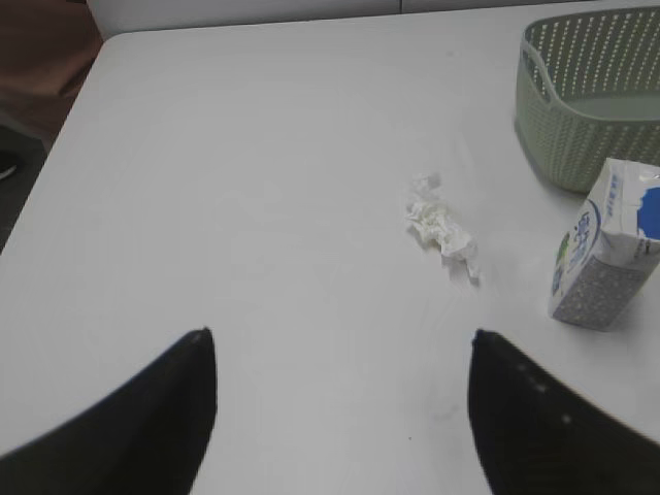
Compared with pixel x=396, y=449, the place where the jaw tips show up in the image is higher.
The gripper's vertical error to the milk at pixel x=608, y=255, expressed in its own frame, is 47 millimetres down.
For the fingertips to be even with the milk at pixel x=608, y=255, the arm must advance 179 millimetres.
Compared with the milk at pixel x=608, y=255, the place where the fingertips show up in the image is lower.
